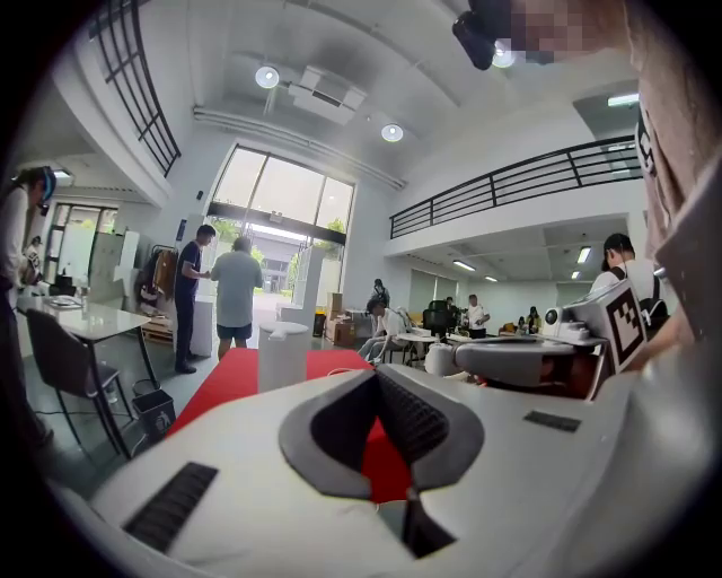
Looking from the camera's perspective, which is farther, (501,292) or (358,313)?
(501,292)

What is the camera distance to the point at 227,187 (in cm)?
266.8

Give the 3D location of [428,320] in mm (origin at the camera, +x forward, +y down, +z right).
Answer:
(2164, 459, 802)

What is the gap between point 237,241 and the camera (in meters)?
1.469

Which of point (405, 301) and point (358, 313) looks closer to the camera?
point (358, 313)

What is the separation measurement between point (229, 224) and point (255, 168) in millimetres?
1376

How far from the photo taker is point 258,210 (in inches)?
121.18

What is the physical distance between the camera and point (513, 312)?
4.534 meters

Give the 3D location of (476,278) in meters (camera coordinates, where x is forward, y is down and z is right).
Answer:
(5.699, -0.269, 4.046)

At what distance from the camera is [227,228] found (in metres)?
2.829

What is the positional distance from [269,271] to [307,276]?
1.468m

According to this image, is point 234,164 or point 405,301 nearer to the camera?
point 234,164

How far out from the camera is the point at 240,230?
9.702 ft

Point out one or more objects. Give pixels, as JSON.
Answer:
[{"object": "kettle", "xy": [282, 356]}]

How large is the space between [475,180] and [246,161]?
15.501 feet

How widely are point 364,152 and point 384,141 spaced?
59.1 centimetres

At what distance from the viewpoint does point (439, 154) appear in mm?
3311

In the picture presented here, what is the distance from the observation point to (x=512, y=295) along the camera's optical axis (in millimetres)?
4622
